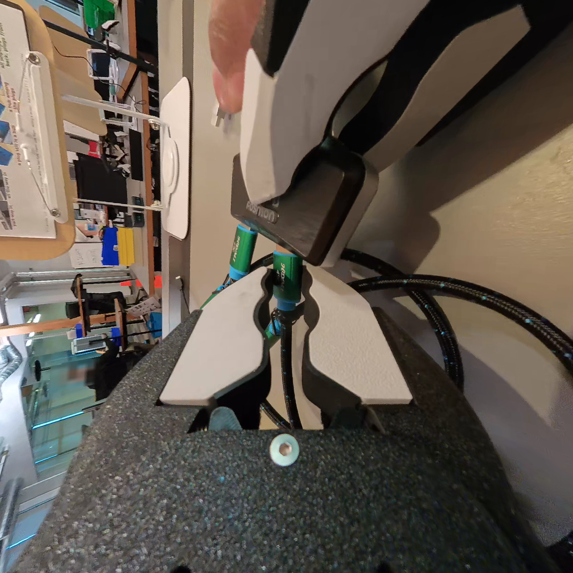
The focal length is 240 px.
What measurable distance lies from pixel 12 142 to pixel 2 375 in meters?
7.422

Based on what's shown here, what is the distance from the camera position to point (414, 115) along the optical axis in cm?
8.4

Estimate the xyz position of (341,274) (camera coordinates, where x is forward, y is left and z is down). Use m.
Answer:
(0.159, -0.036, -0.008)

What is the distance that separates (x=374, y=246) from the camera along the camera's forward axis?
139 millimetres

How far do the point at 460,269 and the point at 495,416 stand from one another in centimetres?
6.4

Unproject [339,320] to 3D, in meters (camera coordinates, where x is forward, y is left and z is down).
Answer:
(0.088, -0.019, 0.012)

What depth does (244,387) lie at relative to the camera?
0.222 feet

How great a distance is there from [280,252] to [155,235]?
5.851 feet

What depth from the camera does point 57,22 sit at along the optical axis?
1343 mm

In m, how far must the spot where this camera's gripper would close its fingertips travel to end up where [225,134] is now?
0.210

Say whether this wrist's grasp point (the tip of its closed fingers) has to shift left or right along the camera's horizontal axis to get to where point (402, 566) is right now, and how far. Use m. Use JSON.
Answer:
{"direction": "right", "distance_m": 0.018}

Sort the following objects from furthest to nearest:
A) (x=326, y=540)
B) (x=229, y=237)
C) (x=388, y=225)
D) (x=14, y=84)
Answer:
1. (x=14, y=84)
2. (x=229, y=237)
3. (x=388, y=225)
4. (x=326, y=540)

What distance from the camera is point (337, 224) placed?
0.278 feet

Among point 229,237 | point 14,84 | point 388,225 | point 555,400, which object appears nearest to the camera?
point 555,400

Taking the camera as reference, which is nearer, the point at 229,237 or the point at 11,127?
the point at 229,237

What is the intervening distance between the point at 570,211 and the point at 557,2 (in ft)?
0.194

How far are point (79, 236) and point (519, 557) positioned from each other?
433.3cm

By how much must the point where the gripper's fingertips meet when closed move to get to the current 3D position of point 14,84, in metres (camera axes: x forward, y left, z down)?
(0.171, 0.355, -0.255)

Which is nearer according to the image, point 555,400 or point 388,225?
point 555,400

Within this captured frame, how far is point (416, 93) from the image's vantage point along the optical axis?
7.7 cm

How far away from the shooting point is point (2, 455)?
4.694 m

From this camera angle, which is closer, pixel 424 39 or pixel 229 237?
pixel 424 39

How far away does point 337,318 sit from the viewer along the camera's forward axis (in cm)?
8.9

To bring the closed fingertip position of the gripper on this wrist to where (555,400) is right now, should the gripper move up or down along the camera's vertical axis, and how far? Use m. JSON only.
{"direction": "down", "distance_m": 0.052}

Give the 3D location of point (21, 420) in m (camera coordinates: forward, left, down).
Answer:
(4.906, 5.411, 2.738)

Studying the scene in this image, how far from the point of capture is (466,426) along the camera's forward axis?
0.188 feet

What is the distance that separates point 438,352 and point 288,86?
4.91 inches
